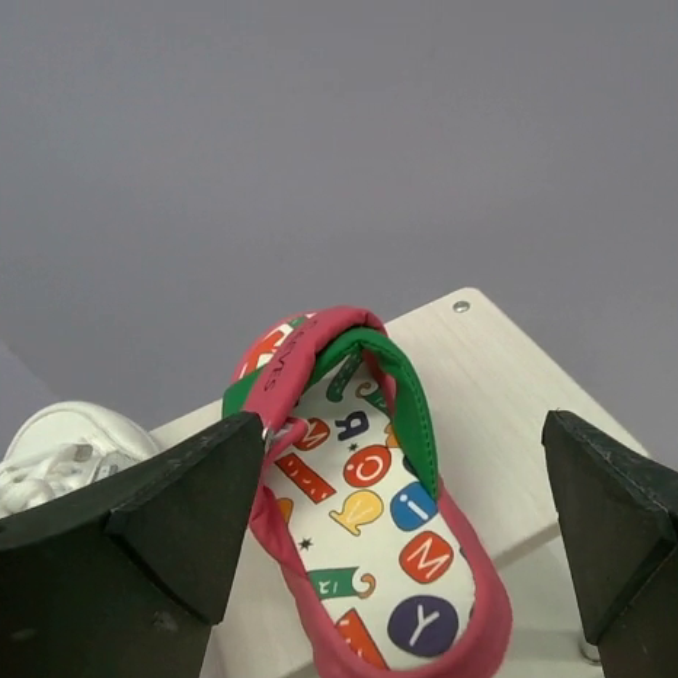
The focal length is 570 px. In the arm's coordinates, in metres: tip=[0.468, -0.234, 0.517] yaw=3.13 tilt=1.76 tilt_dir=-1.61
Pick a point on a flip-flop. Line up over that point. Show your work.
Flip-flop: pixel (393, 581)
Where the gripper would land: (450, 615)
Offset right in the picture ≈ -0.023 m
Offset up in the picture ≈ 0.017 m
Picture right, in the arm's axes = (cos(yaw), sin(yaw)) = (cos(3.13), sin(3.13)) = (-1.000, 0.012)
Picture up, in the arm's axes = (-sin(yaw), cos(yaw)) = (-0.012, -1.000)
Move = offset right × picture right + offset up × picture up = -0.023 × (-1.000, 0.012) + 0.017 × (-0.012, -1.000) = (0.023, -0.017) m
New position = tip + move = (0.468, -0.234) + (0.023, -0.017) = (0.491, -0.251) m
Length of the move = √(0.023² + (-0.017)²) = 0.029 m
Lined up to begin with (within 0.02 m)? 0.029 ≥ 0.02, so no
